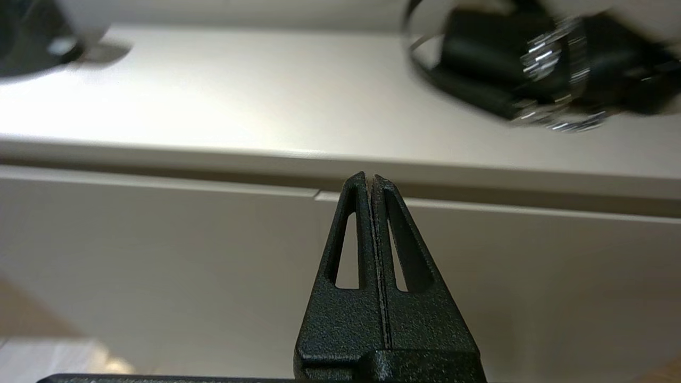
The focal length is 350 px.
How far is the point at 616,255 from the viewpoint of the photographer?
342mm

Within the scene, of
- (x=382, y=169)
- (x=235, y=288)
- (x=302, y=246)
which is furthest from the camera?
(x=235, y=288)

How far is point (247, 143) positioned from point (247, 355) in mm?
505

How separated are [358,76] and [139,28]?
368 millimetres

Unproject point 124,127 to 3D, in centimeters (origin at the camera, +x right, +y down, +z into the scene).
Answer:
(-21.8, -7.0, 34.5)

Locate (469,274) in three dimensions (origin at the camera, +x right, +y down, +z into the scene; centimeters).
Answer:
(14.5, 8.8, 38.9)

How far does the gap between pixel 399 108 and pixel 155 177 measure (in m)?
0.256

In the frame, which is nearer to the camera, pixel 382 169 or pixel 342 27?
pixel 382 169

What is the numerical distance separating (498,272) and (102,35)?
63.4 cm

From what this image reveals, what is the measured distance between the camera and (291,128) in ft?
1.105

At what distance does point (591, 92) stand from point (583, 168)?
0.100 meters

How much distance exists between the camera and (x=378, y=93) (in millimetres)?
376

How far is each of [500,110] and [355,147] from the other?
0.157 m

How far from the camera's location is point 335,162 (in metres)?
0.309

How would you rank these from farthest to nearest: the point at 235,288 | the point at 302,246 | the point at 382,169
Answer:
the point at 235,288 > the point at 302,246 > the point at 382,169

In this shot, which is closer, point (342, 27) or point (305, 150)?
point (305, 150)

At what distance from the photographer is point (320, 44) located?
0.463 metres

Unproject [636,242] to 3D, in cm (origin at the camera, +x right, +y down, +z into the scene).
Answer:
(28.0, 4.3, 32.4)

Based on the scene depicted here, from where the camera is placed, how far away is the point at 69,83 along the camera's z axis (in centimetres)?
41.5

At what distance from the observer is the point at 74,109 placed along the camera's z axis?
37.3 centimetres

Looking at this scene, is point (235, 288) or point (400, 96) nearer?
point (400, 96)

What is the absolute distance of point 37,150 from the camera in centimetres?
34.3

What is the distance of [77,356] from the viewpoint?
1081 mm
